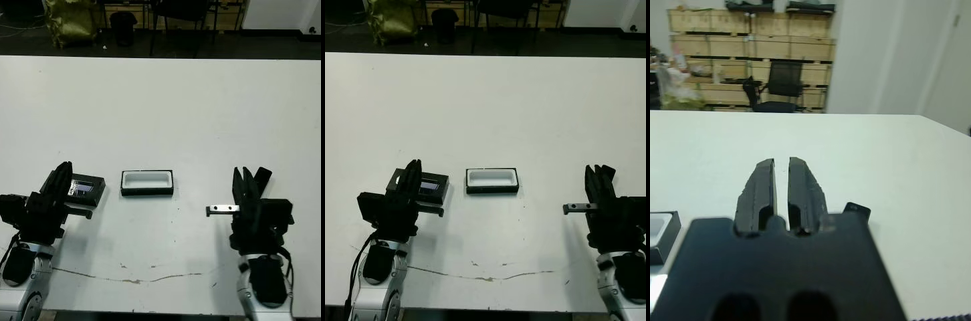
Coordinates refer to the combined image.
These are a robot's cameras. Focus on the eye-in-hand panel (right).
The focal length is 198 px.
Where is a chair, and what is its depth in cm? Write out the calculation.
Location: (783, 83)
Edge pixels: (743, 89), (802, 86)
Apparent size = √((802 - 743)² + (89 - 86)²) = 59 px
Real size ≈ 66.9 cm
Distance from the camera = focal length × real size / apparent size = 198 × 66.9 / 59 = 224.5 cm
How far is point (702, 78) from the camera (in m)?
2.534
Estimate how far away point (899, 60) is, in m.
2.254
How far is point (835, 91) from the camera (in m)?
2.473
